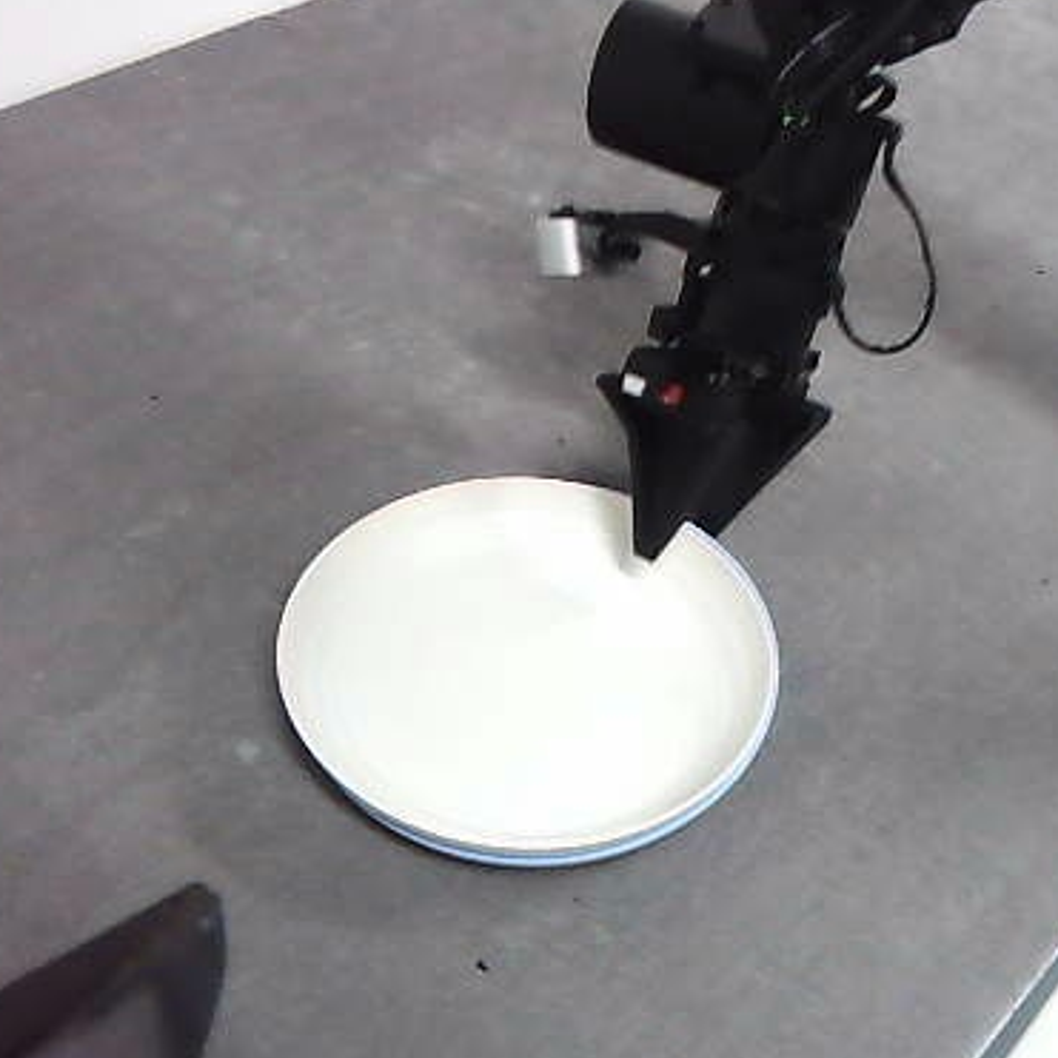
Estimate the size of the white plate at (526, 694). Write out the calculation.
Real span ≈ 20.7 cm
Edge pixels: (278, 673), (777, 673)
Span in pixels = 777 − 278 = 499 px
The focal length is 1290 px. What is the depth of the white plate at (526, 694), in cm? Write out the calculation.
Depth = focal length × real span ÷ span in pixels = 1290 × 20.7 ÷ 499 = 53.5 cm
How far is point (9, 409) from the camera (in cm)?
64.1
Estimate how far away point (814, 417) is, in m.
0.596
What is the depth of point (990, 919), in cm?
51.0
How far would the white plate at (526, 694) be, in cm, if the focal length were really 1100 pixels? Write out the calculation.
Depth = focal length × real span ÷ span in pixels = 1100 × 20.7 ÷ 499 = 45.6 cm
